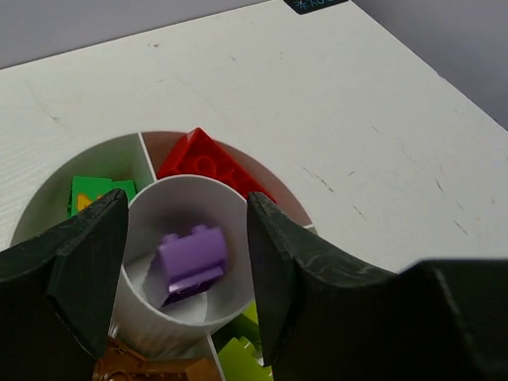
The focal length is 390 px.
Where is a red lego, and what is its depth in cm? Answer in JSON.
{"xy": [197, 154], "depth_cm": 20.2}
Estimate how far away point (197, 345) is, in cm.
14.9
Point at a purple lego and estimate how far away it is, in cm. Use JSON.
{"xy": [188, 263], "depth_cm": 16.2}
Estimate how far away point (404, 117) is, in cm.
42.3
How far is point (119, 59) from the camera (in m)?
0.365
